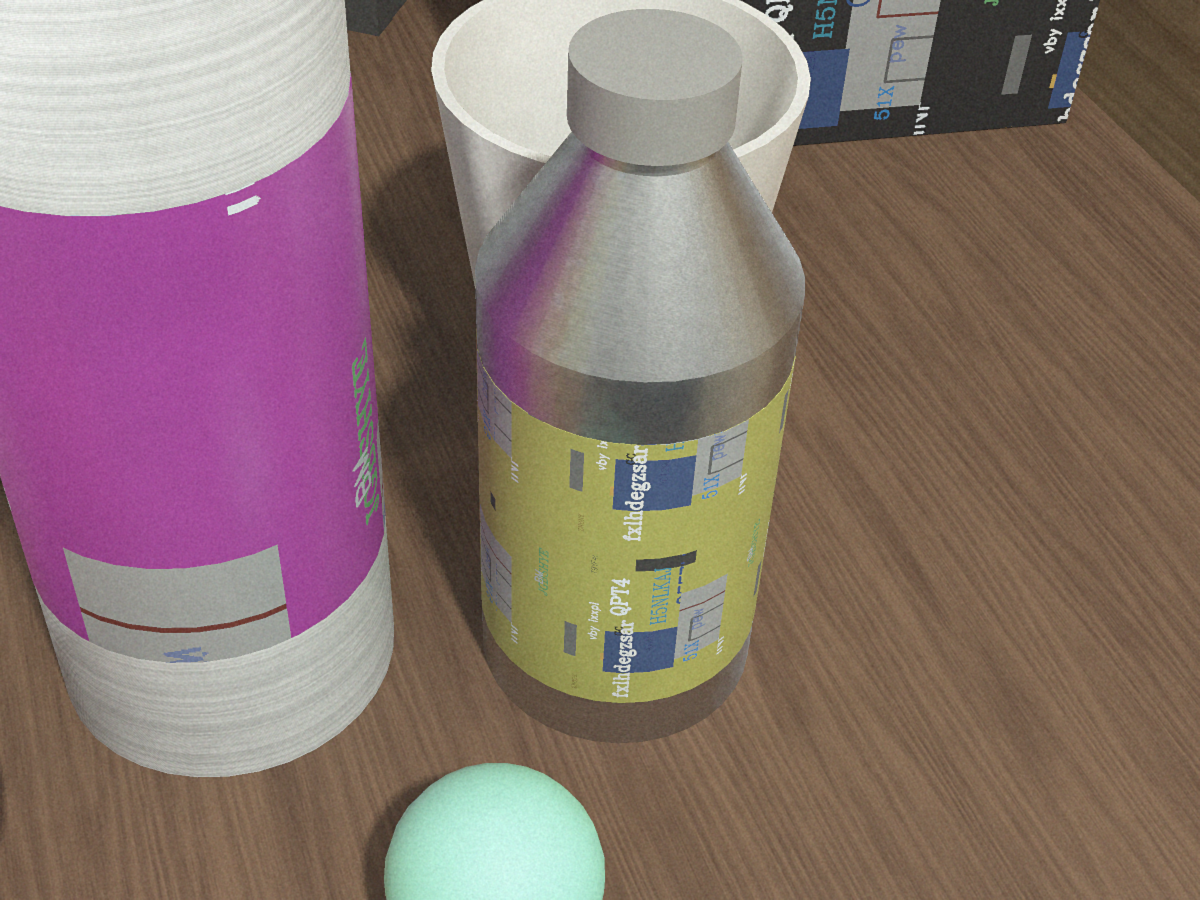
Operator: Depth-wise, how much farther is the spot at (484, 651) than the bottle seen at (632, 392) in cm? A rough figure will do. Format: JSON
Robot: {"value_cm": 9}
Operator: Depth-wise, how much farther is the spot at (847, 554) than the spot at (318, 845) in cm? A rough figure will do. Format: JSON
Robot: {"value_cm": 7}
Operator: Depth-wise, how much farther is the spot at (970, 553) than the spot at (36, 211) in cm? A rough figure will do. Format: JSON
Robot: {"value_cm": 16}
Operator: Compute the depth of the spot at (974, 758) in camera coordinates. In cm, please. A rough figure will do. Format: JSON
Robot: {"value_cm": 37}
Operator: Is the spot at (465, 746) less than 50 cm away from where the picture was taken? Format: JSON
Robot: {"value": true}
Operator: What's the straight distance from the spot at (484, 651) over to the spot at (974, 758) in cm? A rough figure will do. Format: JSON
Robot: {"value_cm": 11}
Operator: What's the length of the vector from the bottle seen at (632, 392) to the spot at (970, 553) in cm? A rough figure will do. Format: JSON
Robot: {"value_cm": 15}
